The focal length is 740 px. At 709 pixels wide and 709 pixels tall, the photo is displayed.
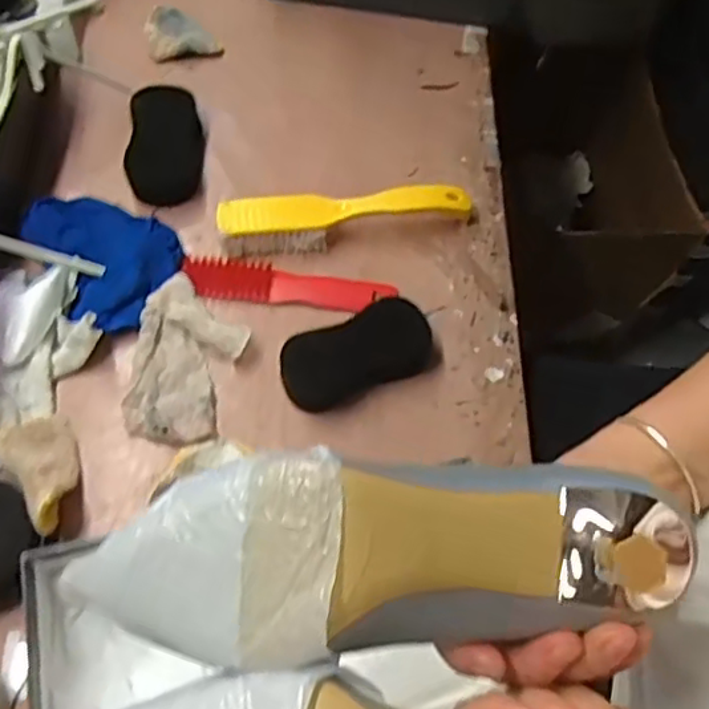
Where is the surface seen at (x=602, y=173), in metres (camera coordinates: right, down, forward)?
(0.437, -0.320, 1.306)

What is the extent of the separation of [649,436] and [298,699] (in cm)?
21.3

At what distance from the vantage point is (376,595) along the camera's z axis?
268mm

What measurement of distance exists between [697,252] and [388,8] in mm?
725

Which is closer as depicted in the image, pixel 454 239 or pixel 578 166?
pixel 454 239

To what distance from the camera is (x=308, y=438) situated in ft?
1.95

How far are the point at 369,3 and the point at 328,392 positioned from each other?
488 millimetres

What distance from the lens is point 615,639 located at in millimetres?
284

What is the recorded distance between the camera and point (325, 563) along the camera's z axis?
267 millimetres

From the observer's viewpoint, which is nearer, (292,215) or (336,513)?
(336,513)

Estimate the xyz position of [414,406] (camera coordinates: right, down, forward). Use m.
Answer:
(0.050, 0.044, 0.616)

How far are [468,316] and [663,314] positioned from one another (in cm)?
91.0

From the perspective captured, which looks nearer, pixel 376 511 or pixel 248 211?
pixel 376 511

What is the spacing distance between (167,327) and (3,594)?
9.36 inches

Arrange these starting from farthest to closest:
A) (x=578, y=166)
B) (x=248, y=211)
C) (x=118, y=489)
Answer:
(x=578, y=166) > (x=248, y=211) > (x=118, y=489)

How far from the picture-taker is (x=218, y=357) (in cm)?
63.0

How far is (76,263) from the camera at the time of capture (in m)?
0.63

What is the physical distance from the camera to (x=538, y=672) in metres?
0.30

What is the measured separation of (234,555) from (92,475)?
1.142 feet

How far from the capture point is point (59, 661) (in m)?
0.47

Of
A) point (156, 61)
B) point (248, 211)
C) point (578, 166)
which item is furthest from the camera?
point (578, 166)

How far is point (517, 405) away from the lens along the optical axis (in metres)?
0.62

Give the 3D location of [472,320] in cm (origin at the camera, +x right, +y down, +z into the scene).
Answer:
(10.3, -3.0, 65.2)
